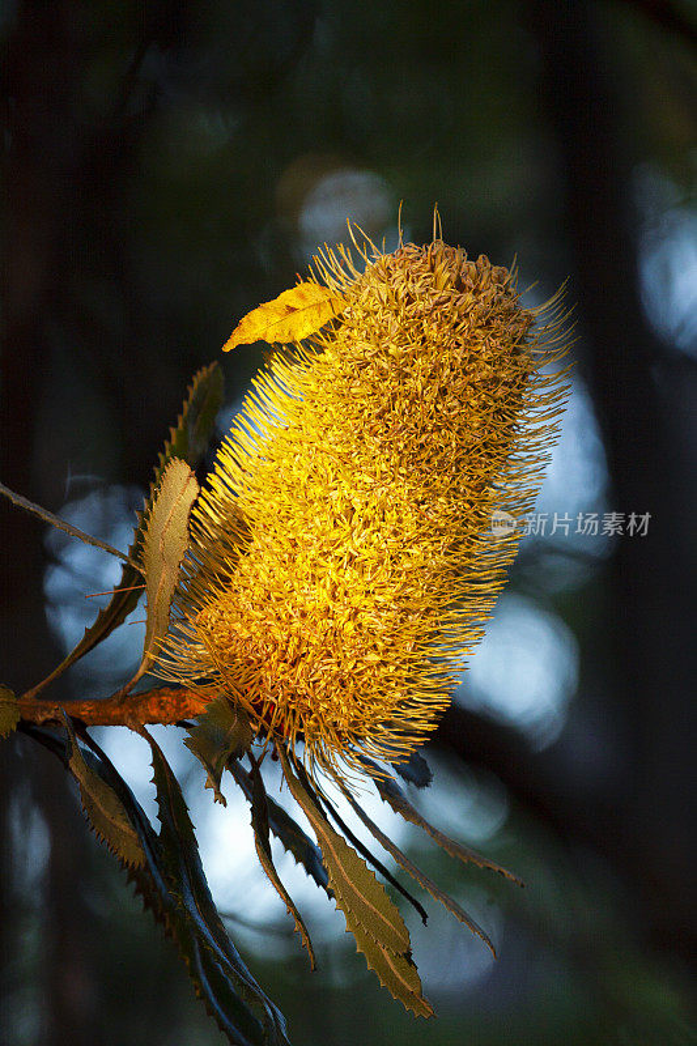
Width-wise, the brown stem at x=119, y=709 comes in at 0.8 cm.
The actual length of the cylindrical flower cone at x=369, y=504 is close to 11.9 cm.
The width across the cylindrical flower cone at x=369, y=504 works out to 7.1 cm.
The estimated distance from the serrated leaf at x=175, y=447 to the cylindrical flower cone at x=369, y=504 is 6.0 cm.
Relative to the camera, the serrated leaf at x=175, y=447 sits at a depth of 24.7 cm.
